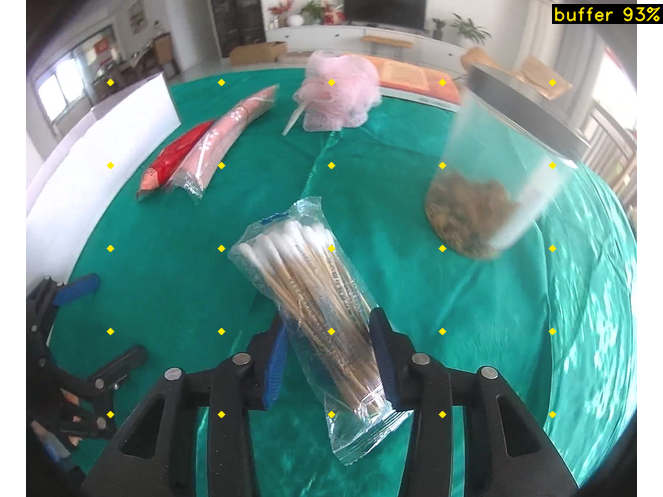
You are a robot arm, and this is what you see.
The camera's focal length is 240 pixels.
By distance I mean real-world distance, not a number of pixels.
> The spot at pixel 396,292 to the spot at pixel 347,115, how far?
That's roughly 0.178 meters.
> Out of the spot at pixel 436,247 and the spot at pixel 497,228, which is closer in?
Pretty sure it's the spot at pixel 497,228.
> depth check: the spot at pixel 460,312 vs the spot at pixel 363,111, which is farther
The more distant is the spot at pixel 363,111.
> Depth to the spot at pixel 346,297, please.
Depth: 0.108 meters.
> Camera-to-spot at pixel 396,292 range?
Around 0.132 meters.
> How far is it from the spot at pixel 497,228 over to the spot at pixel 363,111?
~0.172 meters
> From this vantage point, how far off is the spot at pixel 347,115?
That's 0.206 meters.
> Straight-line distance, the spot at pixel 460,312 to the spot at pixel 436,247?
I get 0.046 meters.
